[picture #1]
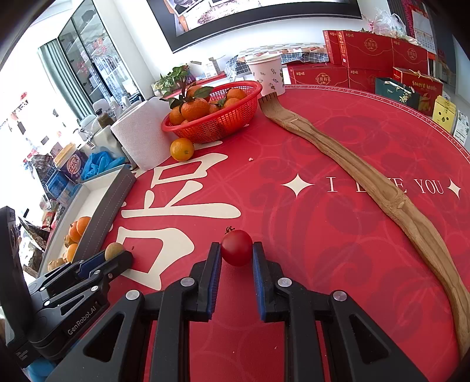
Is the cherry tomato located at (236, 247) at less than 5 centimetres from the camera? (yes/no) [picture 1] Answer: no
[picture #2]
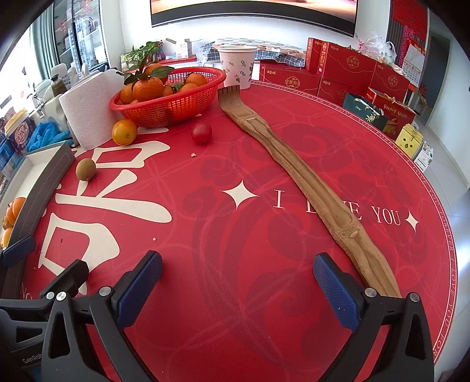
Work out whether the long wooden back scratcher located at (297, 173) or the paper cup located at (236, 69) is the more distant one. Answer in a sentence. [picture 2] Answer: As for the long wooden back scratcher located at (297, 173) and the paper cup located at (236, 69), the farther away is the paper cup.
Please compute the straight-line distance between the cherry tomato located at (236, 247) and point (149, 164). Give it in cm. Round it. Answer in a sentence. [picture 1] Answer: The real-world distance between the cherry tomato located at (236, 247) and point (149, 164) is approximately 23 centimetres.
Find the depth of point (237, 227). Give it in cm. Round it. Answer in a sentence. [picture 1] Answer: From where the picture was taken, point (237, 227) is about 15 centimetres away.
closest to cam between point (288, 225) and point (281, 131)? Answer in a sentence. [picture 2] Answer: Between point (288, 225) and point (281, 131), the one that comes first in depth is point (288, 225).
